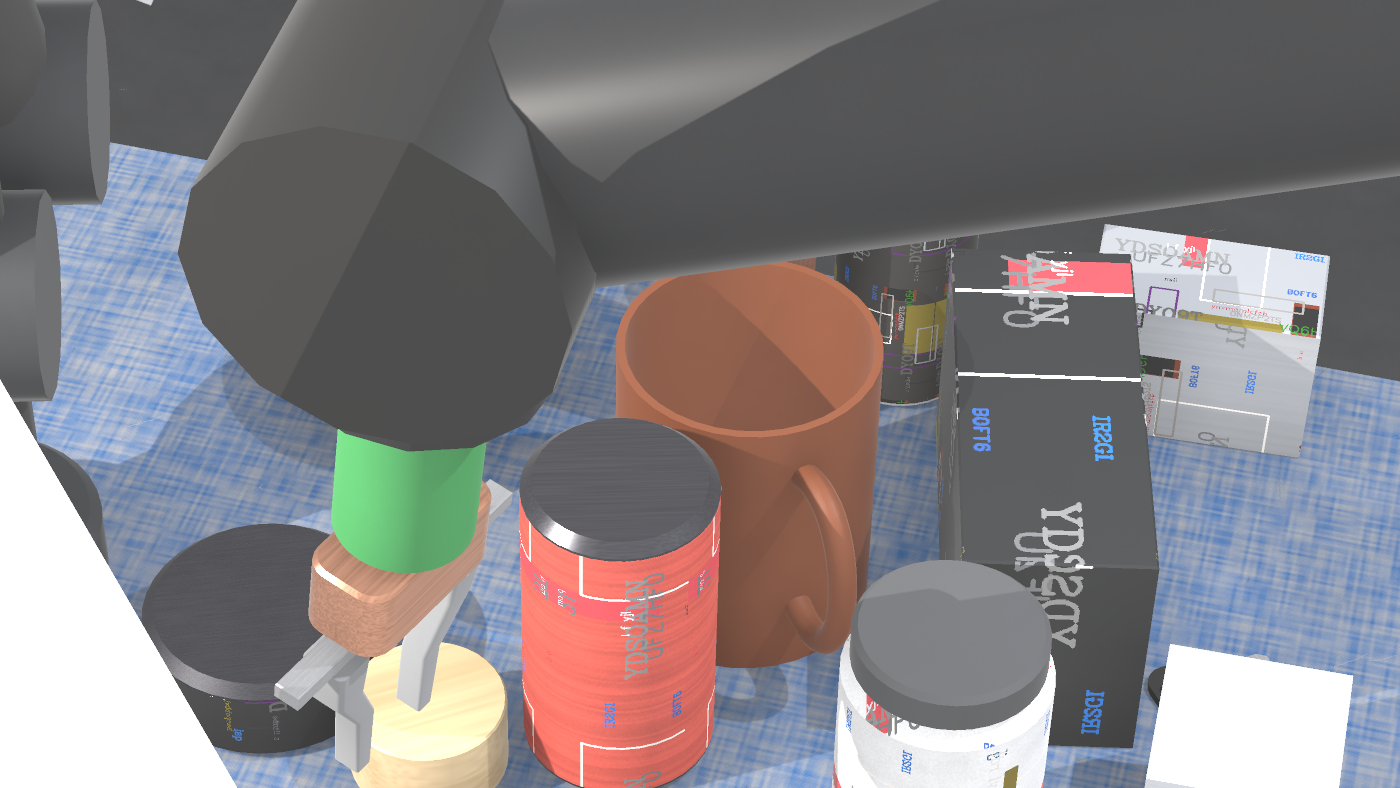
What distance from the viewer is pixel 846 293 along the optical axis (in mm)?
1282

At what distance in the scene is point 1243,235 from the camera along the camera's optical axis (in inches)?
112.52

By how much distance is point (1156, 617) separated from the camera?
52.25 inches

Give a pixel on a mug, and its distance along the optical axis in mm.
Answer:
(769, 480), 1242 mm

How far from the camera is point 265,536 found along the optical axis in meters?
1.299

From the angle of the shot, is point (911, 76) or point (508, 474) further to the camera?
point (508, 474)

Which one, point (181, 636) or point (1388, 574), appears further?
point (1388, 574)

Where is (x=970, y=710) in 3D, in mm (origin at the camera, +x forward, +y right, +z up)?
(1131, 83, -97)

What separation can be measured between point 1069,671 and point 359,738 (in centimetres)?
28.4

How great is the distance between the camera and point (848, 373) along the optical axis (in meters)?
1.302

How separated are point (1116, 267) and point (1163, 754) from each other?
0.210 metres

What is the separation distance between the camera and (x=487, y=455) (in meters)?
1.382

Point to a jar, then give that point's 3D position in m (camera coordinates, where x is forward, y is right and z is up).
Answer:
[945,682], at (1.134, 0.076, -0.089)

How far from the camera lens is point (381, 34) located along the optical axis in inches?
35.04

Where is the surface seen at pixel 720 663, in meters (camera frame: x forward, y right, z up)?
(1.304, 0.007, -0.096)

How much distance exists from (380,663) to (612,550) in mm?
125

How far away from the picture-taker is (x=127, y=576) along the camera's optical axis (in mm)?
1332

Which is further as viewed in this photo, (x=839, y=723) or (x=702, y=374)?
(x=702, y=374)

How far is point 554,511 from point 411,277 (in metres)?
0.307
